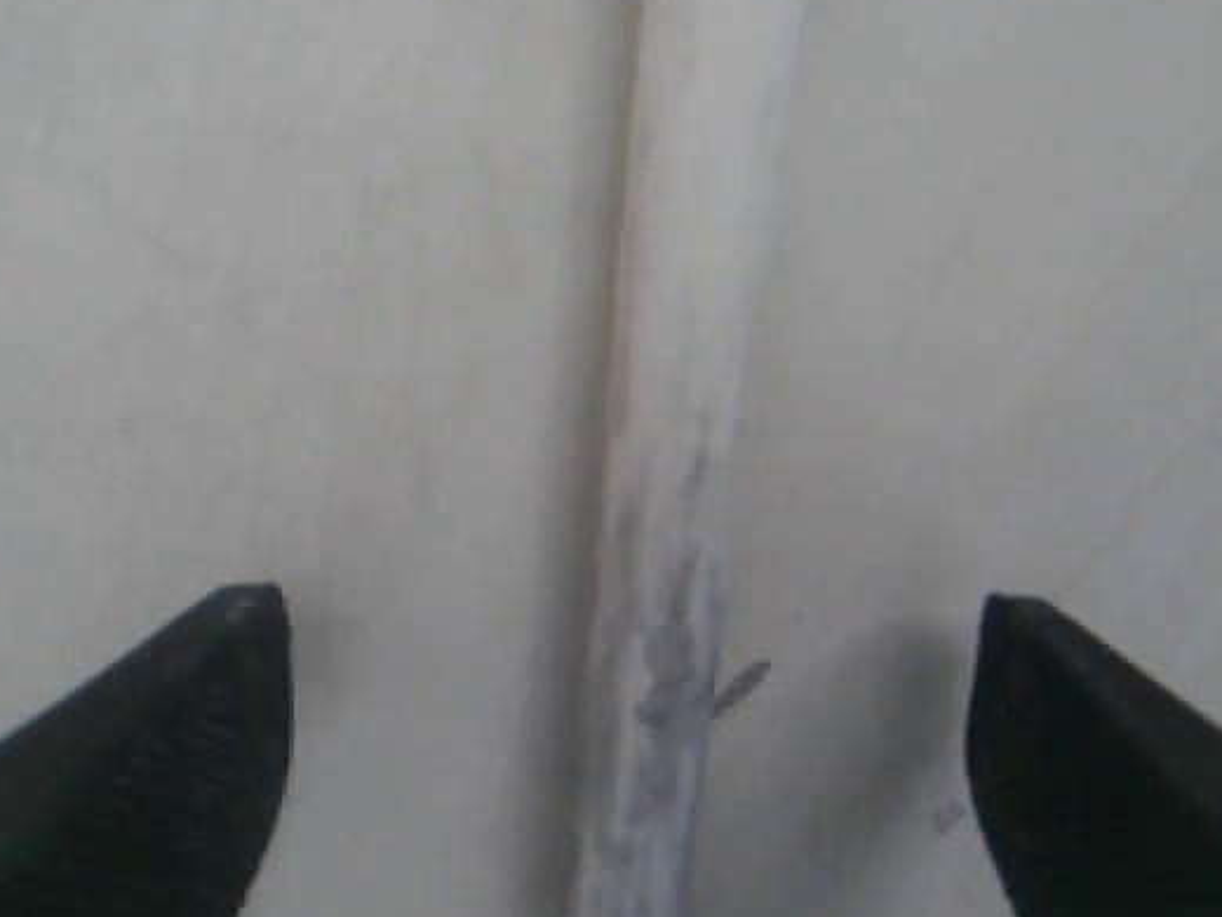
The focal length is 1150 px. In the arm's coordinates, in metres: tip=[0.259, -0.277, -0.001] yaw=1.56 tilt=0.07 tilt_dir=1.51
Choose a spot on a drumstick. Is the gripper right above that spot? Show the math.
Drumstick: pixel (687, 445)
Going straight down, the gripper lands at: (651, 675)
Gap right in the image ≈ 0.004 m
Gap up in the image ≈ 0.025 m
Image right, in the arm's axes = (cos(yaw), sin(yaw)) = (cos(1.56), sin(1.56)) = (0.011, 1.000)
Image up, in the arm's axes = (-sin(yaw), cos(yaw)) = (-1.000, 0.011)
Move = gap right * image right + gap up * image up = 0.004 * (0.011, 1.000) + 0.025 * (-1.000, 0.011) = (-0.025, 0.004) m
Goal = tip + move = (0.259, -0.277) + (-0.025, 0.004) = (0.234, -0.273) m
Length of the move = sqrt((-0.025)^2 + 0.004^2) = 0.025 m
Lined up (within 0.02 m)? 0.025 >= 0.02, so no
